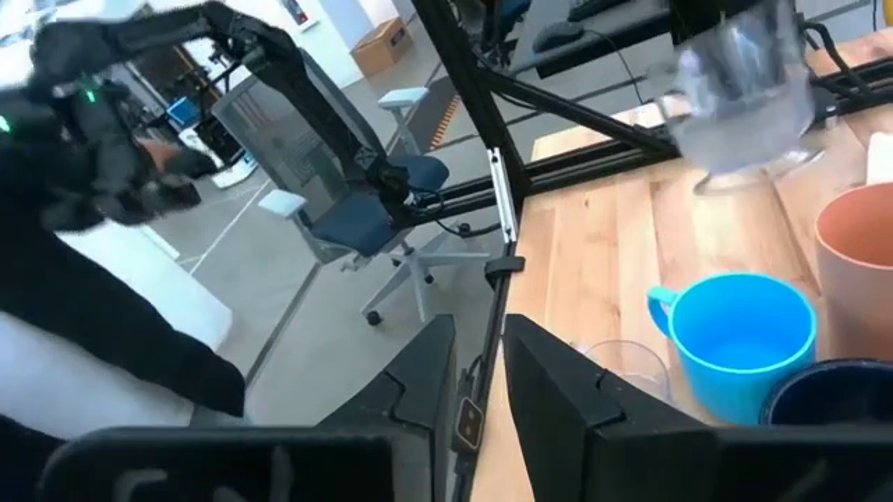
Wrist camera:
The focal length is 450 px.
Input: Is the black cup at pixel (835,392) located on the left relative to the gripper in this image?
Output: No.
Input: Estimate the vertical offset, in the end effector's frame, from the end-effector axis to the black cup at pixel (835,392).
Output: Shift 11.6 cm down.
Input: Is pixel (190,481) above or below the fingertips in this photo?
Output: Pixel (190,481) appears below the fingertips in the photo.
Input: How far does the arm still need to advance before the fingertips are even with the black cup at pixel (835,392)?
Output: 12.7 cm in the pointing direction.
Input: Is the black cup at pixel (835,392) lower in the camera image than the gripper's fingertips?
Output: Yes.
